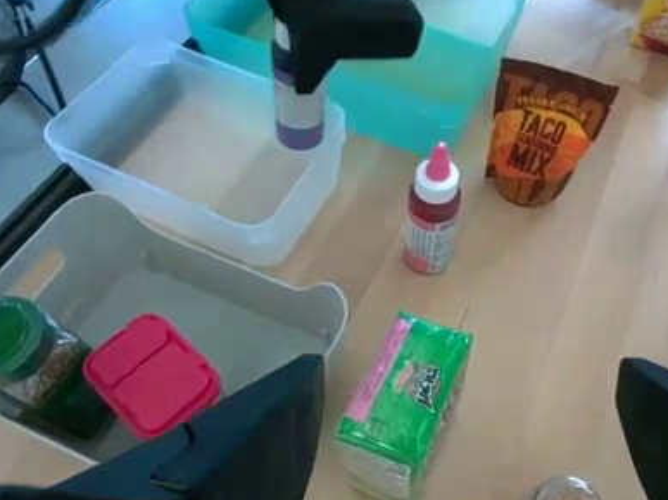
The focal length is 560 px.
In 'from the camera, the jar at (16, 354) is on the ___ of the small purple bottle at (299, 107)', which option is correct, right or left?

Left.

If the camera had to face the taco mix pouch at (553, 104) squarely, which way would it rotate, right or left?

Right.

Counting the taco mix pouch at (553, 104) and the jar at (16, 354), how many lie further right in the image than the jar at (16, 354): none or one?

One.

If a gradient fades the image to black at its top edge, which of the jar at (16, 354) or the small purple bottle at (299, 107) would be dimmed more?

The small purple bottle.

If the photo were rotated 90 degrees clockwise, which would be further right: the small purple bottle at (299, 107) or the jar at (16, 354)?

The small purple bottle.

